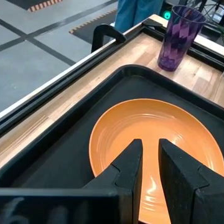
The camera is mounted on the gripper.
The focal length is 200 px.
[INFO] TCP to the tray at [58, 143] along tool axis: 22.0 cm.
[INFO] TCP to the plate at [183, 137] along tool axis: 28.3 cm.
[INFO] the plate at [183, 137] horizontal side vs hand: Right.
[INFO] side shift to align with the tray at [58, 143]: Left 14.5 cm.
